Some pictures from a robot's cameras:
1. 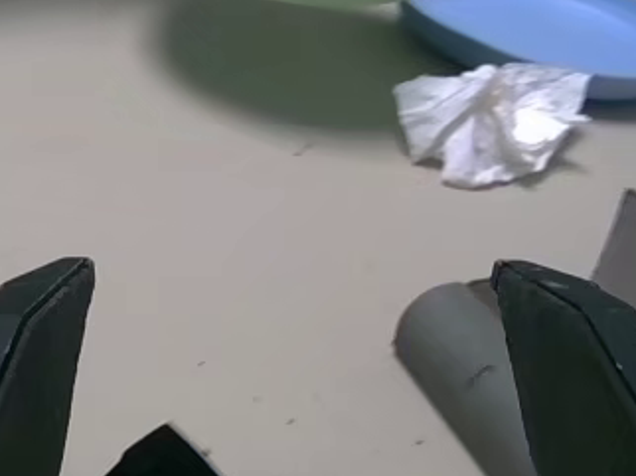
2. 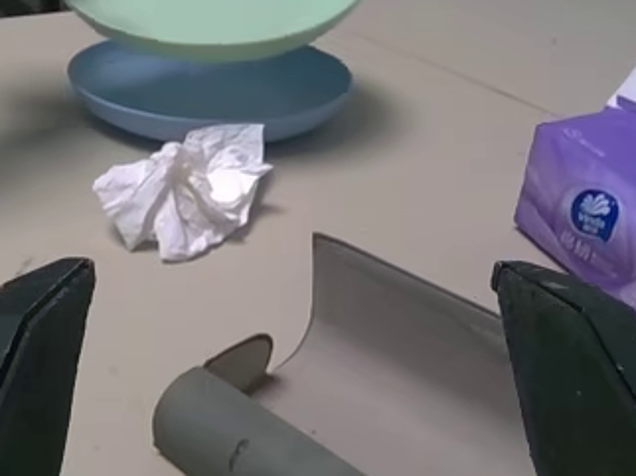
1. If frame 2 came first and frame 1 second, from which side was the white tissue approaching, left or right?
Left.
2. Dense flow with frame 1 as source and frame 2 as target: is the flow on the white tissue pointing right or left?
Left.
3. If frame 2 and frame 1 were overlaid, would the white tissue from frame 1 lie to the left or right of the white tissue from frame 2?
Right.
